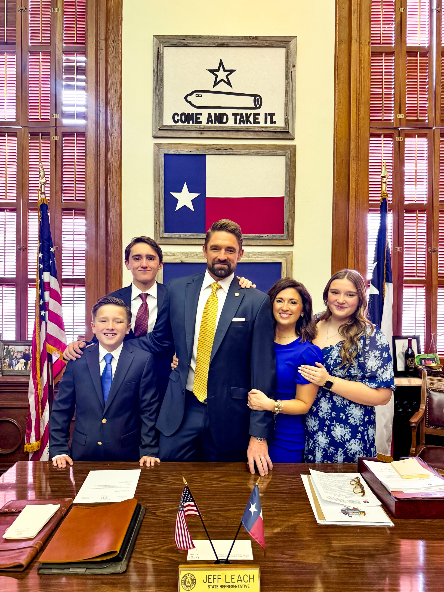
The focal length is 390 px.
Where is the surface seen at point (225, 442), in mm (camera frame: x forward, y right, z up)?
(1984, 18, -736)

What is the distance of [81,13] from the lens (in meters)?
3.42

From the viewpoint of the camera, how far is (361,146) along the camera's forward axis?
3.33 m

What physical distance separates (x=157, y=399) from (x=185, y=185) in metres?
1.90

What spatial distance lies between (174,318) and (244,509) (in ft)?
3.30

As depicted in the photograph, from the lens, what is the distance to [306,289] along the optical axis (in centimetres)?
208

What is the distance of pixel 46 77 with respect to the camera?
11.4 feet

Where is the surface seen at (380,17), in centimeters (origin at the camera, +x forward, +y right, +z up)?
(344, 138, 243)

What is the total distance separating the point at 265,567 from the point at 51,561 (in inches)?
23.4

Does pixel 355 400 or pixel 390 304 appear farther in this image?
pixel 390 304

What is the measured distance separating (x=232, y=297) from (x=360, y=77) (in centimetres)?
248

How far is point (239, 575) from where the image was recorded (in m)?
1.03

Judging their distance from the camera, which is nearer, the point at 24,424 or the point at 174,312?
the point at 174,312

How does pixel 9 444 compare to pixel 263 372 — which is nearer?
pixel 263 372

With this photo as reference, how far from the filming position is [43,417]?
282 cm

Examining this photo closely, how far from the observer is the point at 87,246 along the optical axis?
3.36 meters

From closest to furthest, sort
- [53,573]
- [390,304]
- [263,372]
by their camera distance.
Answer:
[53,573] → [263,372] → [390,304]

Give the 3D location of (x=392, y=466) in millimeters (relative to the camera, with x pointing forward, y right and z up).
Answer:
(1631, 707, -705)

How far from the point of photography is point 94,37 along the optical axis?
329 cm

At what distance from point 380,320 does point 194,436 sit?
5.93 ft

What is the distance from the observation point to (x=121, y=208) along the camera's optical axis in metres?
3.27

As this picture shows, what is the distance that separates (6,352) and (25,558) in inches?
98.4

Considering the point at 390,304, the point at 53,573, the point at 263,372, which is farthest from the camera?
the point at 390,304
